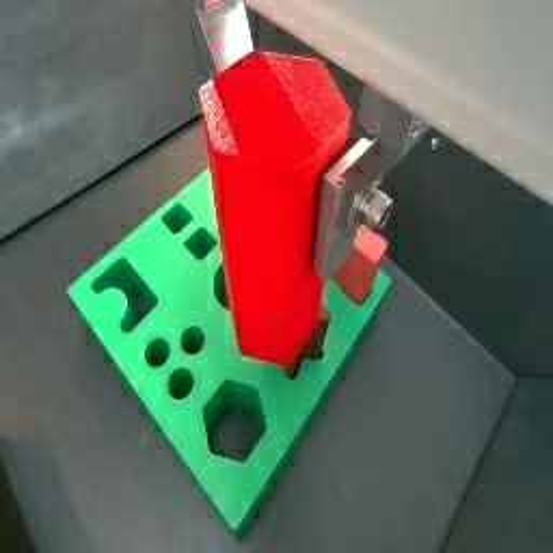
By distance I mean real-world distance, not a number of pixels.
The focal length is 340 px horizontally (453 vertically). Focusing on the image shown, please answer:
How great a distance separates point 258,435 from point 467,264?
25.7 centimetres

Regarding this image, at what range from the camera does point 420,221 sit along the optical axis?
37.9cm

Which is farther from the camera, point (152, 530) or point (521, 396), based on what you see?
point (521, 396)

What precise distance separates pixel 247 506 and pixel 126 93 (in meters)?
0.432

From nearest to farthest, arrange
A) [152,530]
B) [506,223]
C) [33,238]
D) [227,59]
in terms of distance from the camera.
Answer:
[227,59] → [152,530] → [506,223] → [33,238]

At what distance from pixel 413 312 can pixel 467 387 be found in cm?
8.0

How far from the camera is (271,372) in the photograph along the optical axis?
0.294 meters

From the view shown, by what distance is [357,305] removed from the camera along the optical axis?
0.331 meters

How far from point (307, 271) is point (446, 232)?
0.282 metres

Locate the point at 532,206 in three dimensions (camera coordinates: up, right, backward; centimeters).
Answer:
(4.8, 23.7, -30.2)

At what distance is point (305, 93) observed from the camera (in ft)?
0.387

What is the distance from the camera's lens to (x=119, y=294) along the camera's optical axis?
0.321 metres

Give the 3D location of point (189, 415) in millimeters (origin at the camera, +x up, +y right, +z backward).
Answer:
(-85, -66, -274)

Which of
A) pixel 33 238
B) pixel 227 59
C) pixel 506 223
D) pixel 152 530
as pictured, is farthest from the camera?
pixel 33 238

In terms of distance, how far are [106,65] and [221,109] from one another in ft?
1.422

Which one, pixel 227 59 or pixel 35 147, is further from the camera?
pixel 35 147

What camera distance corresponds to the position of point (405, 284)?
0.408 meters

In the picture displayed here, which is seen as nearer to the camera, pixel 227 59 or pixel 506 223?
pixel 227 59

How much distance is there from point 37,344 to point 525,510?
1.517ft

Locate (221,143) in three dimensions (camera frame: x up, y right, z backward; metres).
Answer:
(0.033, -0.016, -0.110)

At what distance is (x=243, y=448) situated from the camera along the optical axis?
307 mm

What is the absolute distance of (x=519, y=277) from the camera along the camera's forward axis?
0.327m

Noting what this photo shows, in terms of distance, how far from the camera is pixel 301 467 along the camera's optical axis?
30.8 centimetres
